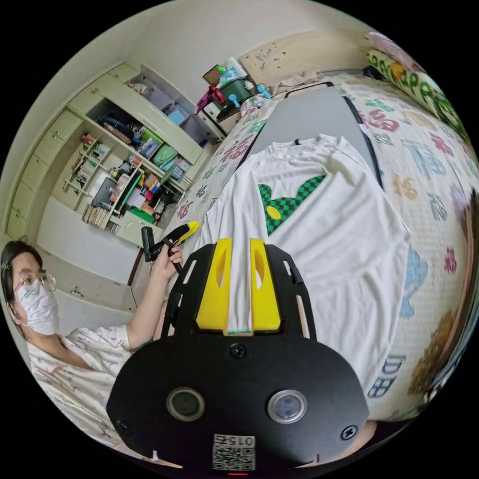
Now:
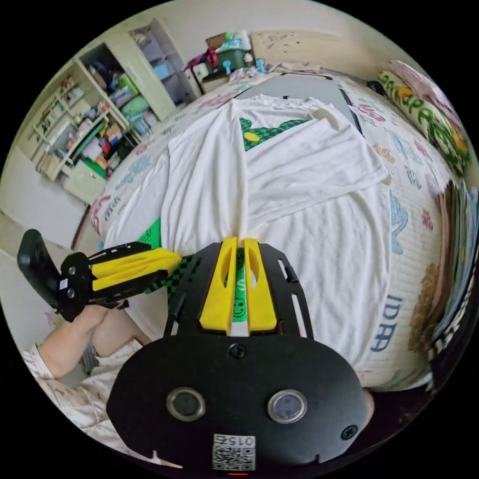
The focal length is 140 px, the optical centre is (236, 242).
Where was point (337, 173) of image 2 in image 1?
[350, 253]
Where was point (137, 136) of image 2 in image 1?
[175, 182]
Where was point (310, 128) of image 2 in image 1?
[325, 194]
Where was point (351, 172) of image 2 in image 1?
[364, 248]
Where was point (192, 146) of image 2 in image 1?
[226, 224]
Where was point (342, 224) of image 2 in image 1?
[348, 307]
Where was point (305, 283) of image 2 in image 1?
hidden
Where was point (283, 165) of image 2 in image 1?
[301, 255]
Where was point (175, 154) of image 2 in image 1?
[214, 232]
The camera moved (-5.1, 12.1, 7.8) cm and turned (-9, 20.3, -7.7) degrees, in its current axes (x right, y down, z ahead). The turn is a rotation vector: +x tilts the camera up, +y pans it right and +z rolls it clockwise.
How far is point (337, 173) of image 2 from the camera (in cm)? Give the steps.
Match in image 1: (350, 253)
Lens distortion: too large to triangulate
Estimated depth ≈ 18.5 cm
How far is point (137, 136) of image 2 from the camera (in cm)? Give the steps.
Match in image 1: (175, 182)
Lens distortion: too large to triangulate
Estimated depth ≈ 152.4 cm
